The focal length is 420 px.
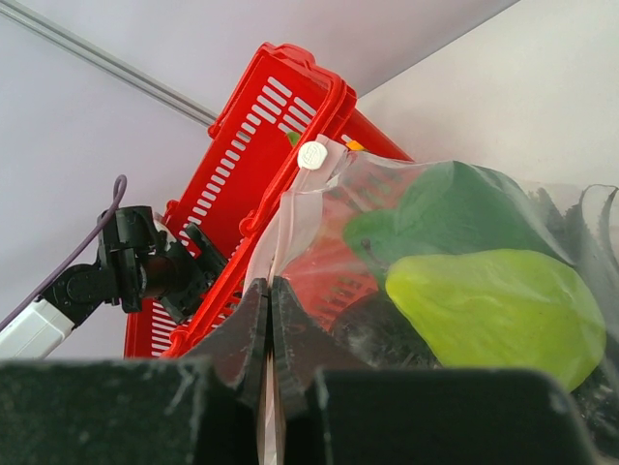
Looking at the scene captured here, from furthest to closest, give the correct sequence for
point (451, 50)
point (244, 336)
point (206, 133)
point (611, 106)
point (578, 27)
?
1. point (206, 133)
2. point (451, 50)
3. point (578, 27)
4. point (611, 106)
5. point (244, 336)

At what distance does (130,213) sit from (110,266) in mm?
69

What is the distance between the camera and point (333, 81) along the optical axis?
35.0 cm

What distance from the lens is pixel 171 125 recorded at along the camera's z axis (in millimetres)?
916

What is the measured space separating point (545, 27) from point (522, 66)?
50mm

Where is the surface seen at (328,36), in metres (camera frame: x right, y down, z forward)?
(0.030, -0.327, 0.703)

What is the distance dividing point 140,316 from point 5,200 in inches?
15.52

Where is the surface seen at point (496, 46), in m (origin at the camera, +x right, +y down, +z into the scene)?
(0.243, -0.242, 0.567)

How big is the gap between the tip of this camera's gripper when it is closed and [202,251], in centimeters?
49.3

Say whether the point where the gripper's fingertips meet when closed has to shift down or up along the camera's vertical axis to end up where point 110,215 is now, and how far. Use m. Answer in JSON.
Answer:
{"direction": "up", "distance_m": 0.040}

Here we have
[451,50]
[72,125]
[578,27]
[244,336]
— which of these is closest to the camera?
[244,336]

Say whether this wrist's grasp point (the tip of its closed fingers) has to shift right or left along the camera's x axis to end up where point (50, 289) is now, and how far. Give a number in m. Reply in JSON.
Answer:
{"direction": "left", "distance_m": 0.273}

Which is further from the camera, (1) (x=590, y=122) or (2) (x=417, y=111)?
(2) (x=417, y=111)

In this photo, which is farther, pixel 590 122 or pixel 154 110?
pixel 154 110

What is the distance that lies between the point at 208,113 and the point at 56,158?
1.096ft

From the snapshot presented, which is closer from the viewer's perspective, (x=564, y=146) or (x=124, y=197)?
(x=564, y=146)

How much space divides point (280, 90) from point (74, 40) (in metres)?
0.502

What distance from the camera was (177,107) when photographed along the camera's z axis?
910 millimetres

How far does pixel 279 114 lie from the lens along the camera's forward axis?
2.017ft

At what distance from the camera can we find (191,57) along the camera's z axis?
0.802 metres

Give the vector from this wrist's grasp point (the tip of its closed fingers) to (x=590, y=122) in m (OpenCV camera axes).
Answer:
(0.283, -0.125, 0.274)

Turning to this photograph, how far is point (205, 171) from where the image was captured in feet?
2.104

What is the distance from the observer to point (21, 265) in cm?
74.8

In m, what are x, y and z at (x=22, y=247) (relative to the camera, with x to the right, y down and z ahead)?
(-0.549, 0.029, 0.751)

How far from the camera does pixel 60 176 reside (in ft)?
2.594

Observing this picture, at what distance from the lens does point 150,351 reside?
0.598 metres

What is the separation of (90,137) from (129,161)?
88 millimetres
